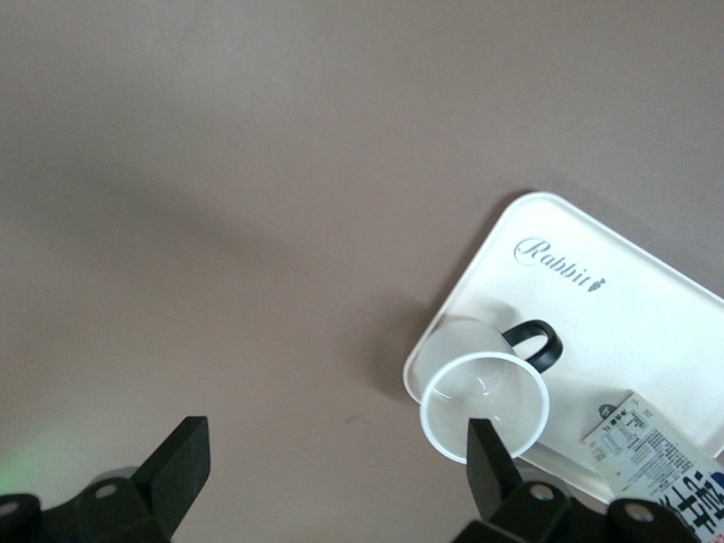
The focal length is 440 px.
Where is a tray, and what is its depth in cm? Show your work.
Location: (639, 328)
Opposite edges: (529, 461), (655, 259)
Size in pixels = sqrt((655 - 529)**2 + (461 - 259)**2) = 238 px
Physical size ~ 22.3 cm
Depth = focal length * physical size / size in pixels = 440 * 22.3 / 238 = 41.2 cm
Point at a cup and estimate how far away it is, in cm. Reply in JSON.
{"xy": [471, 376], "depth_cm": 40.8}
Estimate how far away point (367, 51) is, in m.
0.352
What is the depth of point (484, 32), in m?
0.347
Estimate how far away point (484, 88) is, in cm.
35.7
